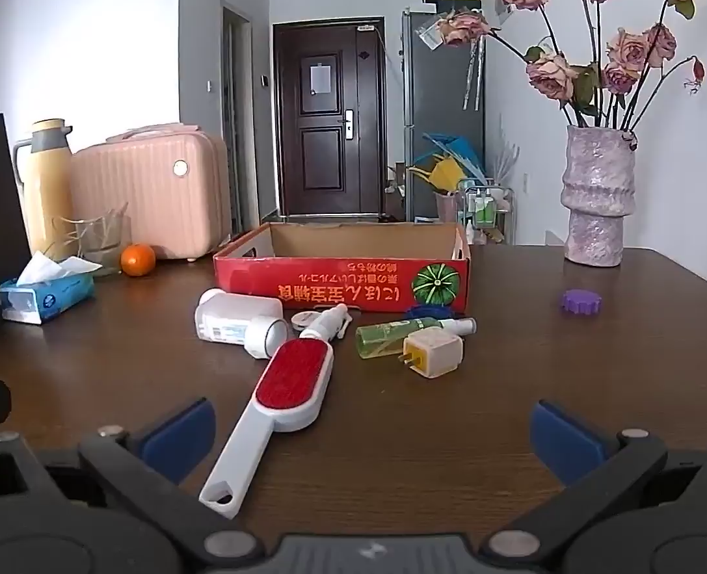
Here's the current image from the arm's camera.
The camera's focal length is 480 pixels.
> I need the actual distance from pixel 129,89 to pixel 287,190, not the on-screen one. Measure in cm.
252.2 centimeters
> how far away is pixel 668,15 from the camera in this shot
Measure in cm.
70.1 centimeters
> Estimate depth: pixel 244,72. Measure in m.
4.105 meters
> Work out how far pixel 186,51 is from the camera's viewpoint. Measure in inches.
111.8 inches
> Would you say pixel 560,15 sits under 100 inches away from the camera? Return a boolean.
True
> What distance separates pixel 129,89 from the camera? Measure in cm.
279.3 centimeters
